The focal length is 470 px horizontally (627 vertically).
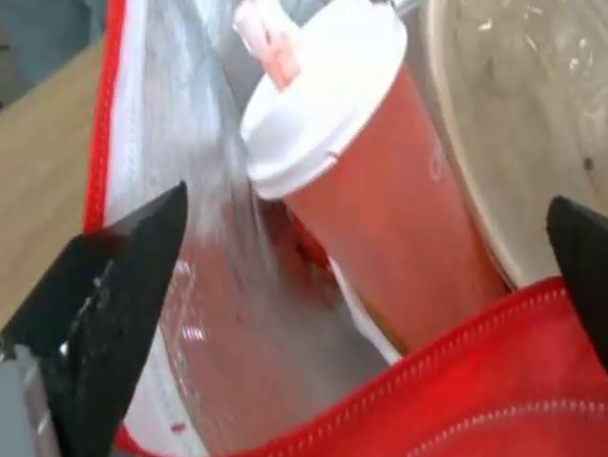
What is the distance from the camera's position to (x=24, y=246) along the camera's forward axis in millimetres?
333

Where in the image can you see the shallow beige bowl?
[563, 114]

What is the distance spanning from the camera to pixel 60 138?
381 mm

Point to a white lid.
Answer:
(337, 88)

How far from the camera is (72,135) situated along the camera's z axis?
0.384m

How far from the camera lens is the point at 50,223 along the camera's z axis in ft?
1.126

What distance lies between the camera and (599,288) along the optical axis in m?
0.104
